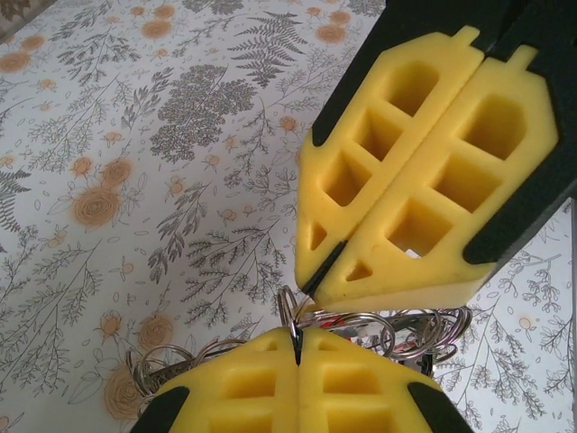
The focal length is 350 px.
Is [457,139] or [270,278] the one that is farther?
[270,278]

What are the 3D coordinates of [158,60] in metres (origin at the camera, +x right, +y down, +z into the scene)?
(-0.170, -0.198, 0.443)

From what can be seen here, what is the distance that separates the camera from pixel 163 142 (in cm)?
37.7

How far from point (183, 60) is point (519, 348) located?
47.0 centimetres

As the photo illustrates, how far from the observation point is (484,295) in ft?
0.970

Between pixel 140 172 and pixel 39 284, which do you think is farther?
pixel 140 172

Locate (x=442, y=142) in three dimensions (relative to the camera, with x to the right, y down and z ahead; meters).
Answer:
(0.030, -0.015, 0.070)

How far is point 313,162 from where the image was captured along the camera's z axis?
85 mm

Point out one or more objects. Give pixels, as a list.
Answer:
- keyring (361, 321)

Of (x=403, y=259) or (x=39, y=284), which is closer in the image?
(x=403, y=259)

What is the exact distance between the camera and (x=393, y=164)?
0.242ft

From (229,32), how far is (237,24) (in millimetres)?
19

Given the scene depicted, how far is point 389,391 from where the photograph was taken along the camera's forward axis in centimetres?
6.2

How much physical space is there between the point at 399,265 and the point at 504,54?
0.045m

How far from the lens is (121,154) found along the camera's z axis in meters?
0.368

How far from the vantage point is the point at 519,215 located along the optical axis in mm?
61

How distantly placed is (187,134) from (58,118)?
0.153 metres

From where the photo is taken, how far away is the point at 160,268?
0.306m
